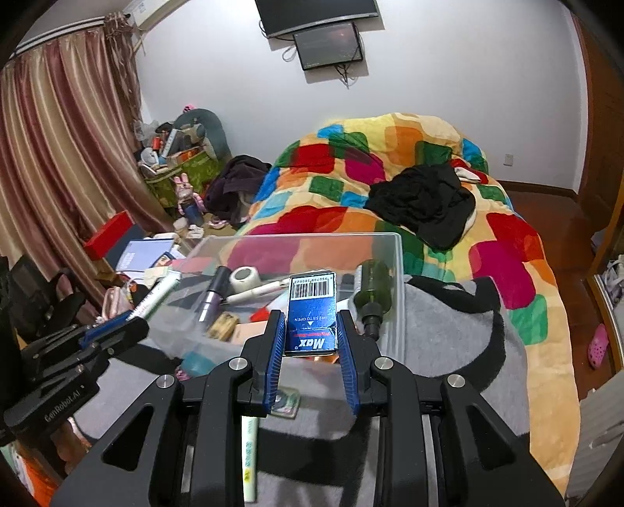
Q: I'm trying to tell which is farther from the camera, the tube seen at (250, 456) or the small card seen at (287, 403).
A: The small card
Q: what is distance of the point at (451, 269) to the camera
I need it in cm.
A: 44.4cm
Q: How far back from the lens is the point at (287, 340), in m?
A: 0.118m
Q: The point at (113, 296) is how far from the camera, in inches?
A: 24.9in
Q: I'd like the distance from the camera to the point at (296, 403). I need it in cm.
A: 18.0cm
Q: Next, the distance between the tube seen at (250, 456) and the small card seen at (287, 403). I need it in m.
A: 0.058m
